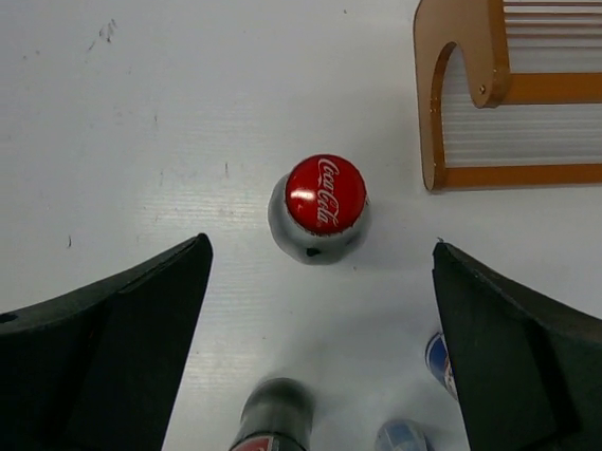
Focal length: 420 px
<question>From the wrist camera, does the adjacent bottle @ column 276, row 424 show up left or right of the gripper?</question>
<answer>My answer: left.</answer>
